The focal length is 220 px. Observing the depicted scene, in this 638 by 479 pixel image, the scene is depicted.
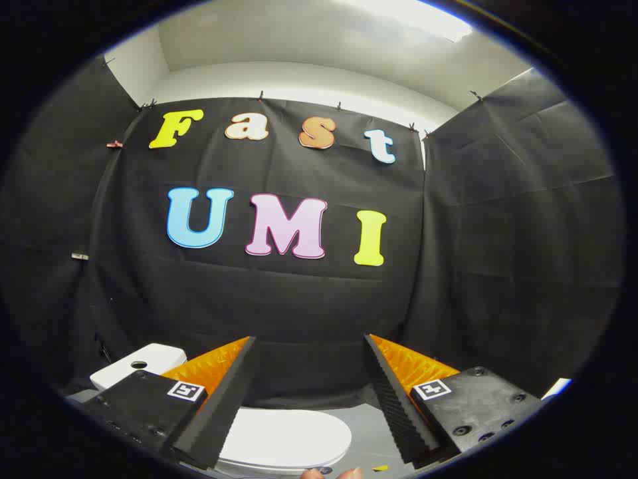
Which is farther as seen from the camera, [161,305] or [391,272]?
[391,272]

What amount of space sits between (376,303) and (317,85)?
5.406 feet

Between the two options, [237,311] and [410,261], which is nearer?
[237,311]

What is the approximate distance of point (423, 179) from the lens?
121.6 centimetres

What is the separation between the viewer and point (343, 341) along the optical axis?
93.1cm

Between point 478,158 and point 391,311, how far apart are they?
1019 millimetres

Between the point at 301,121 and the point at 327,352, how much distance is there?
1.398m

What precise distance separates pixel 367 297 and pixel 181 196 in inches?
40.82

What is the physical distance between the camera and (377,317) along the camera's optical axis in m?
0.992

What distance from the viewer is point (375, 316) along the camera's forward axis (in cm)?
98.9

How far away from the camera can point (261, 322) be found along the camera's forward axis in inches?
33.15

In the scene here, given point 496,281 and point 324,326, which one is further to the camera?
point 324,326

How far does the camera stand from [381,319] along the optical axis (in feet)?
3.278

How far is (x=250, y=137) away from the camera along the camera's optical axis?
98.0 cm

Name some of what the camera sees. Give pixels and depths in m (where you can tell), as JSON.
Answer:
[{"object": "tank", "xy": [138, 369]}, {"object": "closed toilet lid", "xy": [288, 436]}, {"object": "booth wall", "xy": [294, 299], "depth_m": 0.892}]

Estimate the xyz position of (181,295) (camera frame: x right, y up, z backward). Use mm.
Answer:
(-588, -267, -771)

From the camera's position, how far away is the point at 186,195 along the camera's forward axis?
0.853 metres

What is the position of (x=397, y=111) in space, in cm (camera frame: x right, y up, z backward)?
(60.1, 112.0, -129.9)
